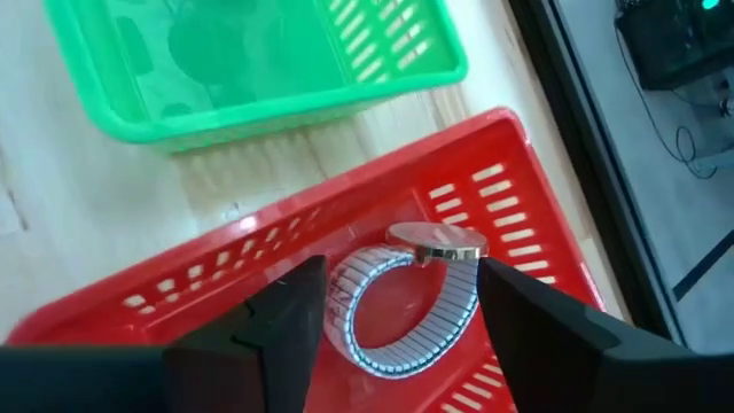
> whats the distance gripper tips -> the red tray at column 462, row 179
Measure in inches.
2.5
